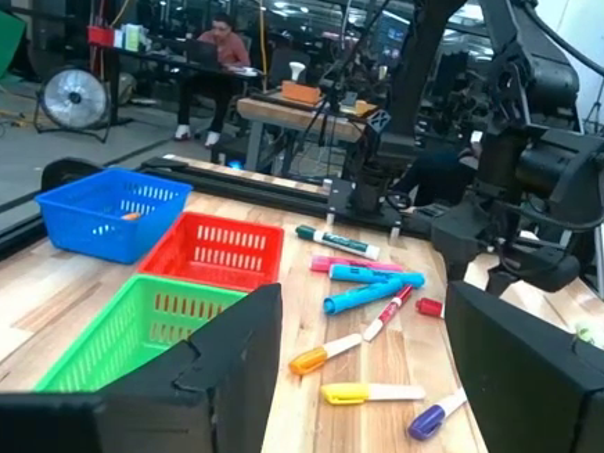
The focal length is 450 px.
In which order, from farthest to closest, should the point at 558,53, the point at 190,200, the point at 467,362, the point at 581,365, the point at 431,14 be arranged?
the point at 190,200 > the point at 431,14 > the point at 558,53 > the point at 467,362 > the point at 581,365

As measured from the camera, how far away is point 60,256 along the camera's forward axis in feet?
1.570

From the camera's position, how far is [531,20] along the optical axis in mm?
446

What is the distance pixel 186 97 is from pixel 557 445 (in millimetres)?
3966

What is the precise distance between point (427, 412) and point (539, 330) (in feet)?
0.973

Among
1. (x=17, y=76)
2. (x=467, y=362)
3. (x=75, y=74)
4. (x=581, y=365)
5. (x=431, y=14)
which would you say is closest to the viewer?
(x=581, y=365)

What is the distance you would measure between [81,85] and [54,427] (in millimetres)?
4105

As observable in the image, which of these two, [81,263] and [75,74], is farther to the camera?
[75,74]

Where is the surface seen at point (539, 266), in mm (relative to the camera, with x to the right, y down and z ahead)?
(232, 39, 423)

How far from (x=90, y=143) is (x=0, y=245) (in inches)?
149.98

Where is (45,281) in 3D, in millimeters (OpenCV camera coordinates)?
(-240, 52, 431)

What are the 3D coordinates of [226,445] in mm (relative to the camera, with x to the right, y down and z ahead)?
(-11, 32, 66)

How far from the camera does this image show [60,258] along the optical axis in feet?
1.561

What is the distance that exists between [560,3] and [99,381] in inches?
163.41

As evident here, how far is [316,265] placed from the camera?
1.828ft

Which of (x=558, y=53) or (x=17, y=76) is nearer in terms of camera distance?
(x=558, y=53)

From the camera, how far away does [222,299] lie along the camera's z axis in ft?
1.174

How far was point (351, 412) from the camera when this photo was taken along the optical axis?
0.341 m

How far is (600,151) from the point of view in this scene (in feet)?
1.182

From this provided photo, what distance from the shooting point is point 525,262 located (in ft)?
1.427

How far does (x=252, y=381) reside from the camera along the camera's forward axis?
0.078 metres

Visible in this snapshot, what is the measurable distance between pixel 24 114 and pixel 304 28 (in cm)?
256.3
